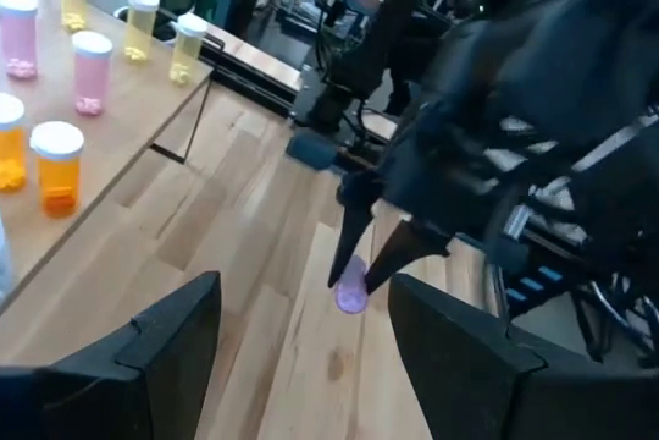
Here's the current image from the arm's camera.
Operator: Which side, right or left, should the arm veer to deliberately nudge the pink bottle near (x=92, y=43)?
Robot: left
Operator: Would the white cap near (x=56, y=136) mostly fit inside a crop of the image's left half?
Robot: yes
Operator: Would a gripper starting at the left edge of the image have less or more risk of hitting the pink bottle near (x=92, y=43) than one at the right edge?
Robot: more
